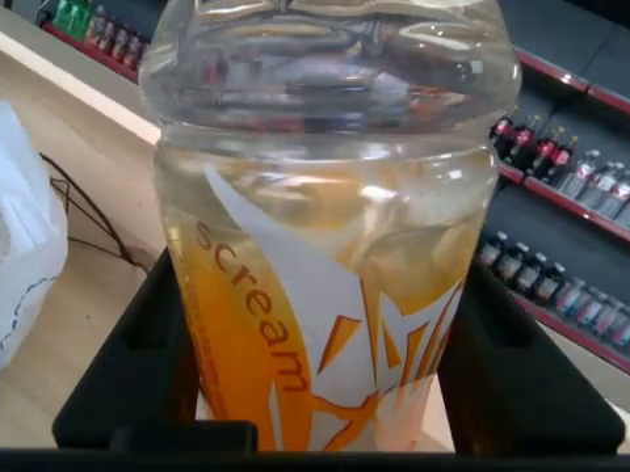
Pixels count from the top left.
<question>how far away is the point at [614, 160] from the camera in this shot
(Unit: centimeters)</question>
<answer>The depth is 185.0 centimeters.</answer>
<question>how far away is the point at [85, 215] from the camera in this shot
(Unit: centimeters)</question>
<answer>The depth is 54.9 centimeters.</answer>
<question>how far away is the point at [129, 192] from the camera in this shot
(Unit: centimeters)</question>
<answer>The depth is 56.1 centimeters.</answer>
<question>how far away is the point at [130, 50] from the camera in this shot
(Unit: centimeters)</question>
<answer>The depth is 198.7 centimeters.</answer>
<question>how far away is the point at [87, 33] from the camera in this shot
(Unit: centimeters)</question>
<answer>The depth is 199.7 centimeters.</answer>
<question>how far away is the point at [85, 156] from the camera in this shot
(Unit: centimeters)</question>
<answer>The depth is 55.0 centimeters.</answer>
